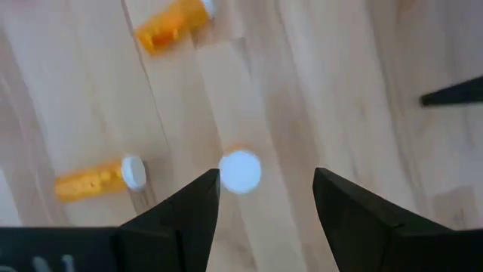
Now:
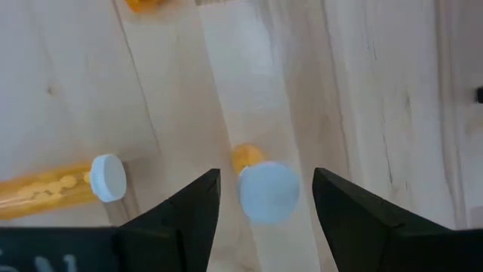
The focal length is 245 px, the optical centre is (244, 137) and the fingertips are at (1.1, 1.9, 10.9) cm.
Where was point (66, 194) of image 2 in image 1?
[104, 185]
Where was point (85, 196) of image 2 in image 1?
[117, 186]
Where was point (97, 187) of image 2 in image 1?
[126, 179]
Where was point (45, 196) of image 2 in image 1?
[90, 186]
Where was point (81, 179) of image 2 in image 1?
[114, 174]
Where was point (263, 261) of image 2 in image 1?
[254, 241]
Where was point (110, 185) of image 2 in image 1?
[135, 178]
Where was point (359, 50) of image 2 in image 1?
[319, 74]
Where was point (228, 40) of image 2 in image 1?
[218, 71]
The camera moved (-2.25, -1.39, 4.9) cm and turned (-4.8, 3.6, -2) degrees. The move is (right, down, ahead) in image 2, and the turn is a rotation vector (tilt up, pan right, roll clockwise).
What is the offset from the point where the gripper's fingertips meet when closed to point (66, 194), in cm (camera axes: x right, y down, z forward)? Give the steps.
Same point in image 1: (104, 185)
Lens distortion: small
With the camera's turn undone = (104, 185) rotated by (4.8, -3.6, 2) degrees = (83, 160)
Parallax in y = 160 - 194 = -34 px
Pixels from centre = 160 - 137 = 23 px
Depth = (focal length * move down - pixels from centre * move ahead) / parallax = (245 * (-1.39) - 23 * 4.9) / (-34) = (-340.55 - 112.7) / (-34) = -453.25 / (-34) = 13.3 cm
Right of the camera ~ -9.8 cm
Down from the camera ~ 3.1 cm
From the fingertips = (right, down, depth) - fingertips = (-9.8, 3.1, 13.3) - (1.1, 1.9, 10.9) = (-10.9, 1.2, 2.4) cm
Between the fingers? no
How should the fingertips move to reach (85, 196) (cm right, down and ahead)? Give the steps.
Same point in image 1: (117, 186)
Lens distortion: small
With the camera's turn undone = (117, 186) rotated by (4.8, -3.6, 2) degrees = (97, 162)
Parallax in y = 162 - 196 = -34 px
Pixels from centre = 162 - 137 = 25 px
Depth = (focal length * move down - pixels from centre * move ahead) / parallax = (245 * (-1.39) - 25 * 4.9) / (-34) = (-340.55 - 122.5) / (-34) = -463.05 / (-34) = 13.6 cm
Right of the camera = (x - centre x) * depth / focal length = (85 - 244) * 13.6 / 245 = -8.8 cm
Down from the camera = (y - centre y) * depth / focal length = (196 - 137) * 13.6 / 245 = 3.3 cm
From the fingertips = (right, down, depth) - fingertips = (-8.8, 3.3, 13.6) - (1.1, 1.9, 10.9) = (-9.9, 1.4, 2.7) cm
Between the fingers? no
